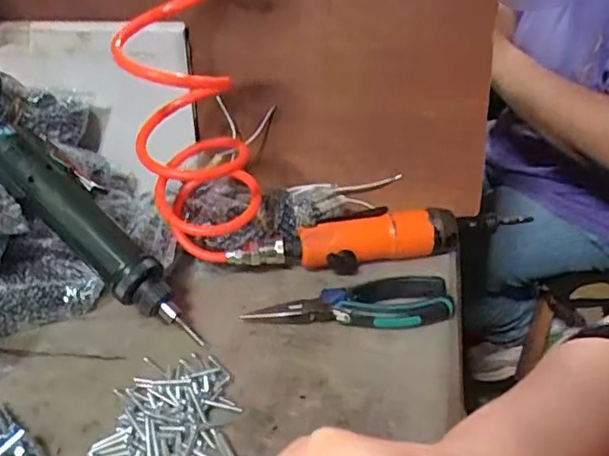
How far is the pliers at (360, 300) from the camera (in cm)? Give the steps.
Edge pixels: (242, 319), (451, 296)
Actual size across the line of sight ≈ 16.4 cm
Size in pixels = √((451 − 242)² + (319 − 296)²) = 210 px
Focal length ≈ 570 px
Distance = focal length × actual size / size in pixels = 570 × 16.4 / 210 = 44.5 cm
